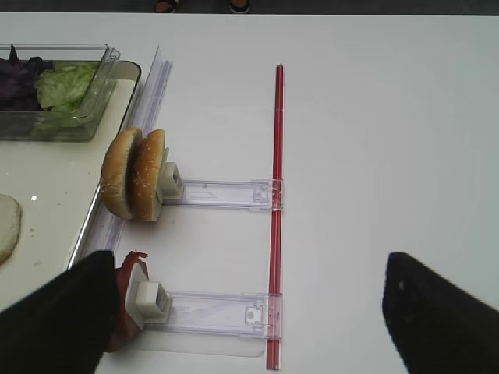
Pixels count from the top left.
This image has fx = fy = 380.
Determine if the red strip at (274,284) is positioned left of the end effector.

nope

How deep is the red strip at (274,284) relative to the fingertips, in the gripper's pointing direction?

191 millimetres

